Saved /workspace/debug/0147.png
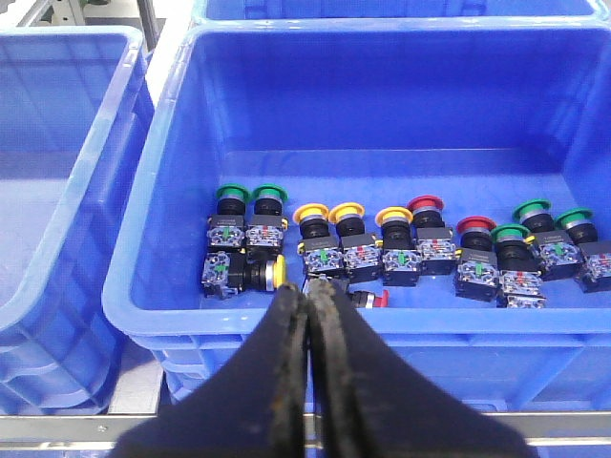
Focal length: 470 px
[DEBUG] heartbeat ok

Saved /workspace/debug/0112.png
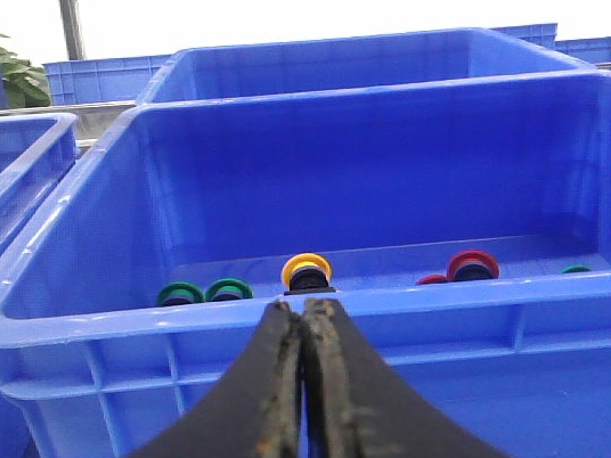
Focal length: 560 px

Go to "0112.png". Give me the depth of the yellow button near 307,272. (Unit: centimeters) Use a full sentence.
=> The yellow button near 307,272 appears at a camera distance of 41.9 cm.
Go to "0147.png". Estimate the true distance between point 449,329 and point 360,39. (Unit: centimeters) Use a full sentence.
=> The actual distance between point 449,329 and point 360,39 is close to 31.1 cm.
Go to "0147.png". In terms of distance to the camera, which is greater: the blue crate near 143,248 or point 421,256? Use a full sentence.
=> Out of the blue crate near 143,248 and point 421,256, the one further from the camera is point 421,256.
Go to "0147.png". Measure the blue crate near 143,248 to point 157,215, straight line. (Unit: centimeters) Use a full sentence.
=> The distance of the blue crate near 143,248 from point 157,215 is about 3.6 cm.
